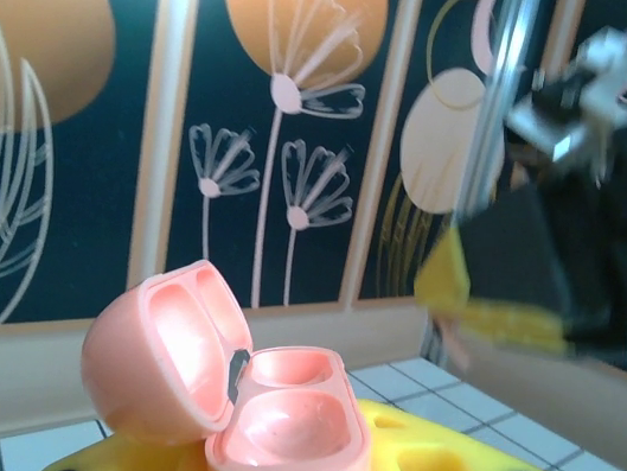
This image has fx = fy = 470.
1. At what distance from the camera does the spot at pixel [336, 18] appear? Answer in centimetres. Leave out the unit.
63.7
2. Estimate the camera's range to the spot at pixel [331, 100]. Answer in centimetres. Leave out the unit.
66.5
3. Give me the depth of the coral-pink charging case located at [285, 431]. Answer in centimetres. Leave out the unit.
7.2
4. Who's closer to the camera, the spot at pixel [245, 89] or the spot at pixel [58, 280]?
spot at pixel [58, 280]
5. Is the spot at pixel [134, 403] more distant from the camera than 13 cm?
no
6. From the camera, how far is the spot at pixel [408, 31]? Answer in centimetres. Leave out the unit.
72.3
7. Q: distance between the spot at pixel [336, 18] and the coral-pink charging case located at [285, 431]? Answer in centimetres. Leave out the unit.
65.1
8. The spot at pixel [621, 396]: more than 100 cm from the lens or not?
no
